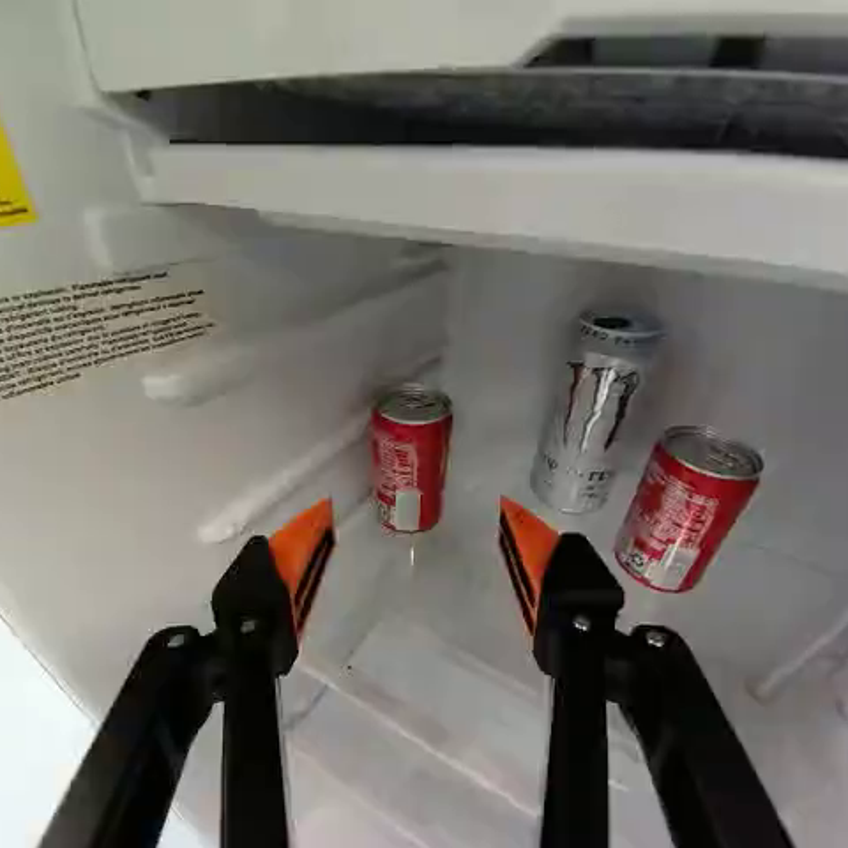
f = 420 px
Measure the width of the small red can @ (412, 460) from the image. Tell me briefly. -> Probably around 5.2cm.
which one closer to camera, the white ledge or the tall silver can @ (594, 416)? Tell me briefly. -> It's the white ledge.
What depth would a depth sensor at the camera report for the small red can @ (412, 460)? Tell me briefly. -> 28.5cm from the camera.
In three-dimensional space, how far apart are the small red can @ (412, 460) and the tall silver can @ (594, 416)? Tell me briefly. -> Roughly 13.1cm in a straight line.
